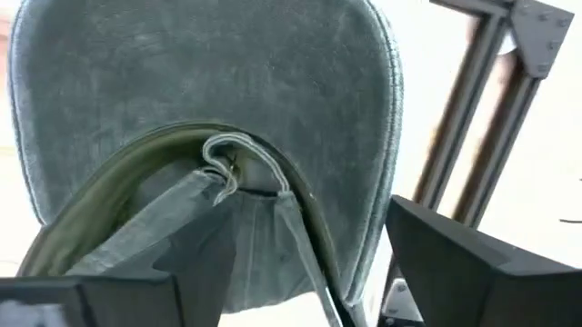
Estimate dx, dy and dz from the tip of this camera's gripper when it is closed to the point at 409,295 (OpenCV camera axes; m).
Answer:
(0.128, 0.136, 0.228)

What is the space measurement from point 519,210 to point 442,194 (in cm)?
9.8

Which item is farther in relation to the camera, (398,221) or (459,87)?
(459,87)

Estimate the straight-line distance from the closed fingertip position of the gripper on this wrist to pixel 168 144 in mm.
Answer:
77

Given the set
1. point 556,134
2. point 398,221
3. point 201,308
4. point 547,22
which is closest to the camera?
point 201,308

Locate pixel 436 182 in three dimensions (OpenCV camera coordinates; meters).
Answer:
(0.159, 0.022, 0.319)

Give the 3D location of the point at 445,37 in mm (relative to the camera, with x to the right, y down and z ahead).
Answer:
(152, -121, 286)

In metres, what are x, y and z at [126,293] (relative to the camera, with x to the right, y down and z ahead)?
(-0.024, 0.020, 0.044)

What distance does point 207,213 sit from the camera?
90mm

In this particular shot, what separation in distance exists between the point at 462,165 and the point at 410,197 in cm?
6.4

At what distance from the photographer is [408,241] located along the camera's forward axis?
8.9 centimetres

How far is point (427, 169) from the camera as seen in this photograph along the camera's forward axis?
1.053 feet

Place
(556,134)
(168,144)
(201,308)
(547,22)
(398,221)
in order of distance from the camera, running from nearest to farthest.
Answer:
(201,308), (398,221), (168,144), (547,22), (556,134)

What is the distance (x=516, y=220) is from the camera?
13.23 inches

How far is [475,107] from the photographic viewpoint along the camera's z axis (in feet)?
0.981

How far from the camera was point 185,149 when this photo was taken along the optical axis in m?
0.140

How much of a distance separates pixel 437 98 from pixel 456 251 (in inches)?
10.79

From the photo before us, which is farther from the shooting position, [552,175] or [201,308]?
[552,175]

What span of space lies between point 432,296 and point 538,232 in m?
0.373

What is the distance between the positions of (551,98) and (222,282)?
1.217ft

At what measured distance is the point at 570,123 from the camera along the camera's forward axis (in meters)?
0.312

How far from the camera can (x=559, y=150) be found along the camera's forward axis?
1.047 ft

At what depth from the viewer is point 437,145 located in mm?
315

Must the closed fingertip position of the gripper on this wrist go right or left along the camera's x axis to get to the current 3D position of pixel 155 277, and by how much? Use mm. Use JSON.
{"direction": "left", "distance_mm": 36}

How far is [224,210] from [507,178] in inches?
13.47

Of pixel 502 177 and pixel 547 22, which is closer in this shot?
pixel 547 22

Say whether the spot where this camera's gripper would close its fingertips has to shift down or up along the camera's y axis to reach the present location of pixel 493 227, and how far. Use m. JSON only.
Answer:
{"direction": "down", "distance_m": 0.056}
